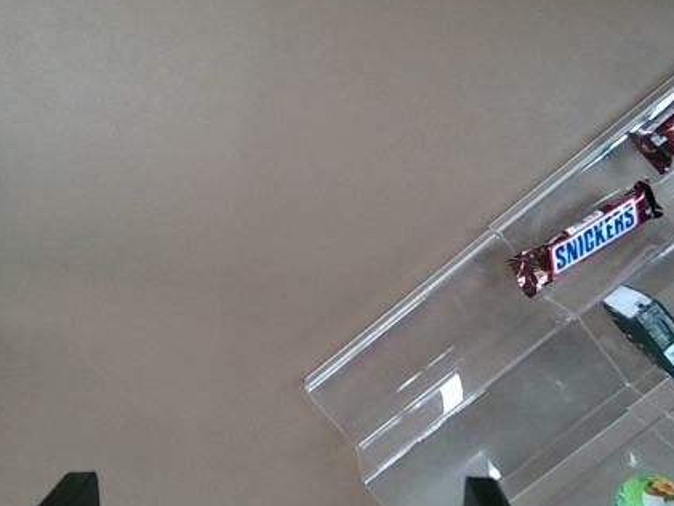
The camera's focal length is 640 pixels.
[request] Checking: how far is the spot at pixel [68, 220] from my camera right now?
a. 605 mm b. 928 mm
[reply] a
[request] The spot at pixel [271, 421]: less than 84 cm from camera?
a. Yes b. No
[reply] a
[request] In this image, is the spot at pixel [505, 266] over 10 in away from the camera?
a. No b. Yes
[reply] b
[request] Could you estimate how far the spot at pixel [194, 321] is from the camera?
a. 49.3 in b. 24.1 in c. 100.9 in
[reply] b
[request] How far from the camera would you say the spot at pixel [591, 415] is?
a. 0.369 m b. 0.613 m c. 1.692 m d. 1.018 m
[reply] b
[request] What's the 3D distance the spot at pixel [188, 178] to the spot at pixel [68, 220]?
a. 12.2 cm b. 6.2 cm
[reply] a
